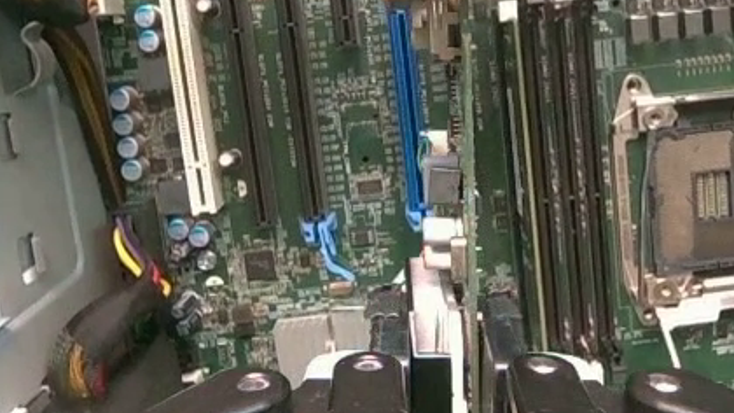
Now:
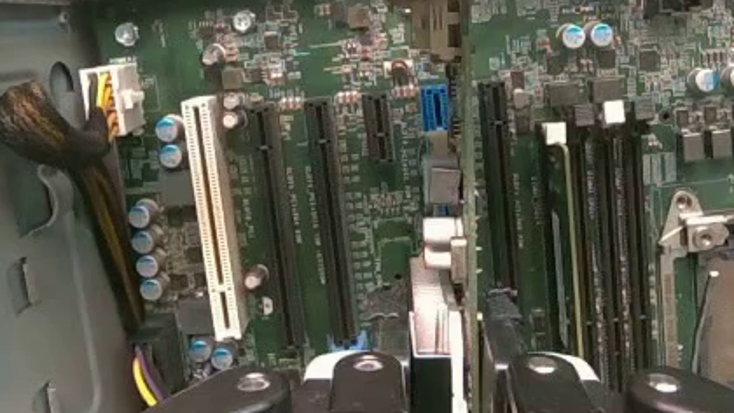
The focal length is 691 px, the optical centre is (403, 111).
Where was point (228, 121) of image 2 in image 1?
[201, 5]
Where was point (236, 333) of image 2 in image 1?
[211, 209]
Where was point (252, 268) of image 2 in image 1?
[226, 150]
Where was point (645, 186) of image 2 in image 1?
[597, 69]
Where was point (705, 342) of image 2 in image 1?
[657, 220]
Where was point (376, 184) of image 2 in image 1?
[343, 70]
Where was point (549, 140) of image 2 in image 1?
[502, 18]
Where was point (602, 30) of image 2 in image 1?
out of view
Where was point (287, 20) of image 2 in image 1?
out of view
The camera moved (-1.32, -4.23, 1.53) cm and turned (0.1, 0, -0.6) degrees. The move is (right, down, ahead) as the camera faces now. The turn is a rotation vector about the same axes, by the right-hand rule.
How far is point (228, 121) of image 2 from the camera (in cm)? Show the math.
Same point in image 1: (201, 5)
Lens distortion: small
Without the rotation = (201, 5) rotated by (-0.1, 0, 0.6) degrees = (202, 4)
Parallax in y = 4 - 121 = -117 px
Pixels from centre = 4 - 111 = -107 px
Depth = (focal length * move down - pixels from centre * move ahead) / parallax = (691 * (-4.23) - (-107) * 1.53) / (-117) = (-2922.93 - (-163.71)) / (-117) = -2759.22 / (-117) = 23.6 cm
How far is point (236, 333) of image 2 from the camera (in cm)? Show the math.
Same point in image 1: (211, 209)
Lens distortion: small
Without the rotation = (211, 209) rotated by (-0.1, 0, 0.6) degrees = (210, 208)
Parallax in y = 208 - 333 = -125 px
Pixels from centre = 208 - 111 = 97 px
Depth = (focal length * move down - pixels from centre * move ahead) / parallax = (691 * (-4.23) - 97 * 1.53) / (-125) = (-2922.93 - 148.41) / (-125) = -3071.34 / (-125) = 24.6 cm
